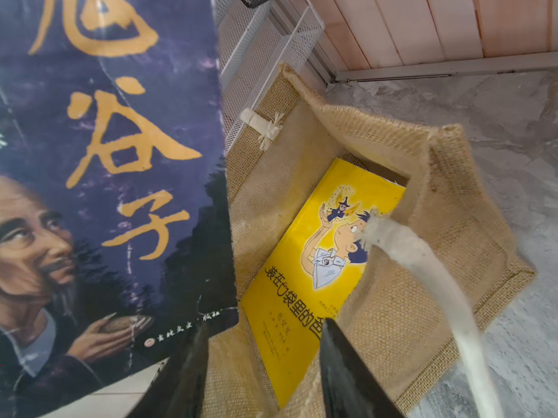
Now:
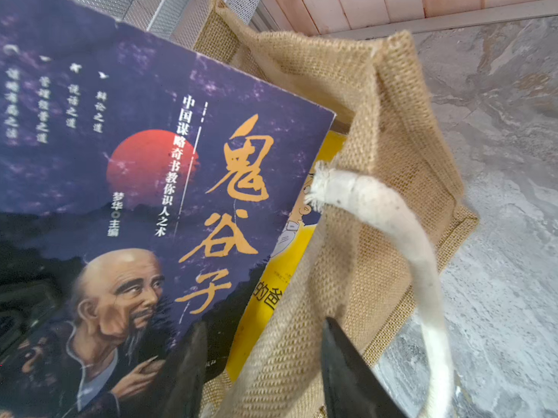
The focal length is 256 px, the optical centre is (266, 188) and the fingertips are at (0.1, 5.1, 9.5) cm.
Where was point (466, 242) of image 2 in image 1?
[521, 295]
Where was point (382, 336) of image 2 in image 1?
[424, 379]
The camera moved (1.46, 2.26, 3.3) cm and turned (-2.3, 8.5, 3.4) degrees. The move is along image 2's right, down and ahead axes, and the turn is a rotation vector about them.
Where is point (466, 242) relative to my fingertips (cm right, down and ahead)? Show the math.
Same point in image 1: (521, 295)
Lens distortion: small, but non-square pixels can throw off triangulation
Depth ≈ 24.6 cm
Right of the camera ≈ 19.4 cm
Down from the camera ≈ 4.8 cm
Offset = (right, down, depth) − fingertips = (19.4, 4.8, 24.6) − (0.1, 5.1, 9.5) = (19.3, -0.3, 15.1) cm
Is that point where the fingertips would close? no
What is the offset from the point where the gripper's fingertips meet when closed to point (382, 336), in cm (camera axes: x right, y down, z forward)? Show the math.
Same point in image 1: (424, 379)
Lens distortion: small
Corrected for the turn = (424, 379) rotated by (2.3, -8.5, -3.4) degrees = (382, 342)
Shift in y = 342 − 336 = 6 px, too small to triangulate
Depth ≈ 25.0 cm
Right of the camera ≈ 11.5 cm
Down from the camera ≈ 13.5 cm
Offset = (right, down, depth) − fingertips = (11.5, 13.5, 25.0) − (0.1, 5.1, 9.5) = (11.4, 8.4, 15.5) cm
Is that point where the fingertips would close? no
